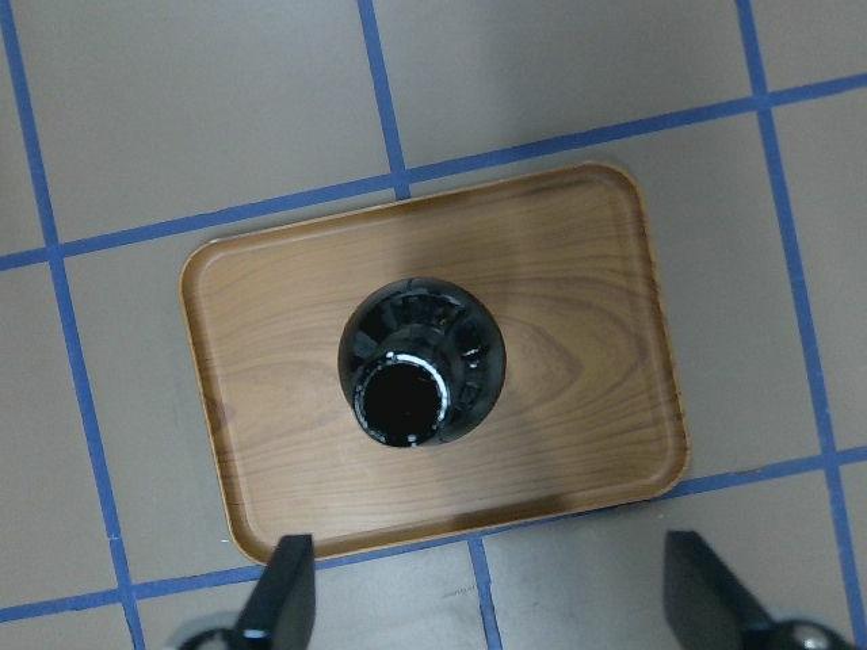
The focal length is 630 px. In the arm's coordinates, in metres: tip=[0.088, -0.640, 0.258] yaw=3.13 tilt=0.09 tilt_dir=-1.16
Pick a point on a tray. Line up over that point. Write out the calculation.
Tray: at (583, 432)
Going straight down, the gripper lands at: (470, 403)
Gap right in the image ≈ 0.075 m
Gap up in the image ≈ -0.020 m
Image right, in the arm's axes = (cos(yaw), sin(yaw)) = (cos(3.13), sin(3.13)) = (-1.000, 0.012)
Image up, in the arm's axes = (-sin(yaw), cos(yaw)) = (-0.012, -1.000)
Move = gap right × image right + gap up × image up = 0.075 × (-1.000, 0.012) + (-0.020) × (-0.012, -1.000) = (-0.075, 0.021) m
Target = tip + move = (0.088, -0.640) + (-0.075, 0.021) = (0.013, -0.619) m
Distance to move = √((-0.075)² + 0.021²) = 0.078 m
Lined up before the move (within 0.02 m)? 0.078 ≥ 0.02, so no
